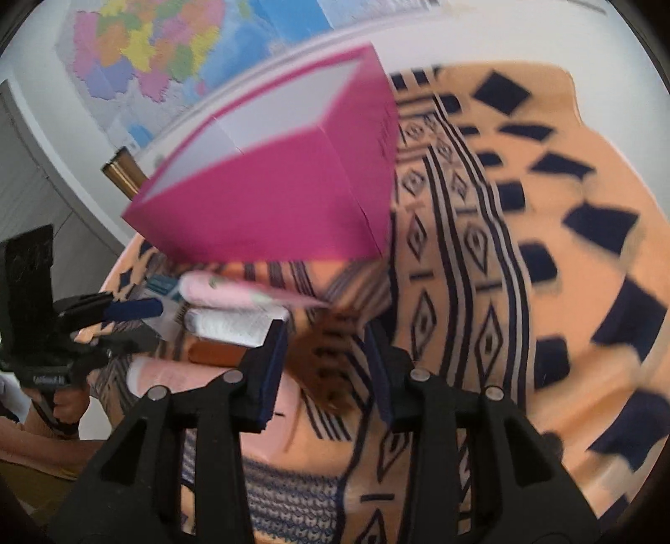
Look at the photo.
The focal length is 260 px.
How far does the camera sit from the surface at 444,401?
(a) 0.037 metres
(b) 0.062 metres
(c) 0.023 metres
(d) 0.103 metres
(b) 0.062 metres
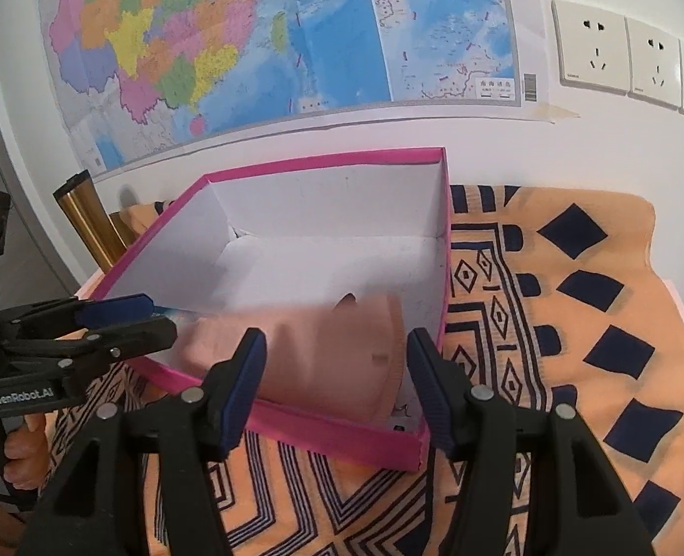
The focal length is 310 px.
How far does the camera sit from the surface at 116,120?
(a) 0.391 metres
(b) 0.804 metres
(a) 0.391 metres
